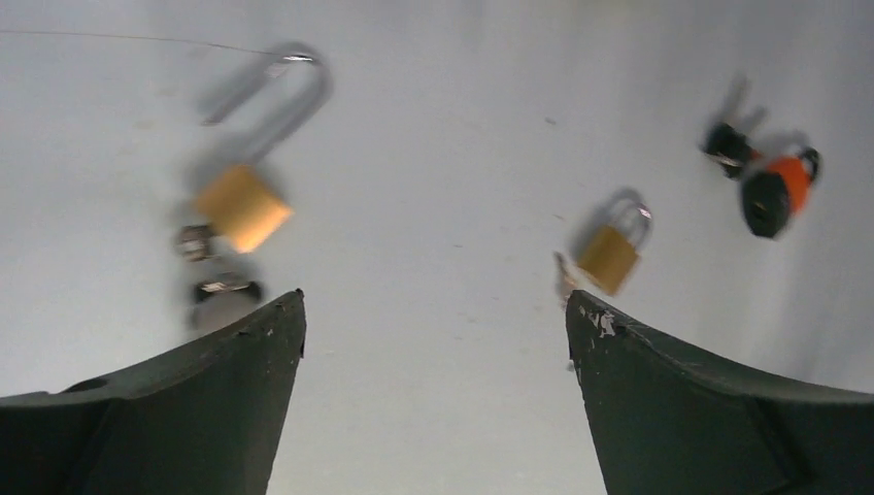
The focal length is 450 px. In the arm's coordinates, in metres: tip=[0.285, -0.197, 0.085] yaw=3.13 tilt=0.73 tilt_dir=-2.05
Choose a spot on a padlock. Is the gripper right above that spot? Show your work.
Padlock: pixel (608, 260)
Spot straight below the gripper: (378, 252)
Offset right in the picture ≈ 0.136 m
Offset up in the picture ≈ -0.015 m
Picture right, in the arm's axes = (cos(yaw), sin(yaw)) = (cos(3.13), sin(3.13)) = (-1.000, 0.012)
Picture up, in the arm's axes = (-sin(yaw), cos(yaw)) = (-0.012, -1.000)
Move = offset right × picture right + offset up × picture up = 0.136 × (-1.000, 0.012) + (-0.015) × (-0.012, -1.000) = (-0.136, 0.017) m
New position = tip + move = (0.285, -0.197) + (-0.136, 0.017) = (0.149, -0.180) m
Distance to move = √((-0.136)² + 0.017²) = 0.137 m
Lined up (within 0.02 m)? 0.137 ≥ 0.02, so no
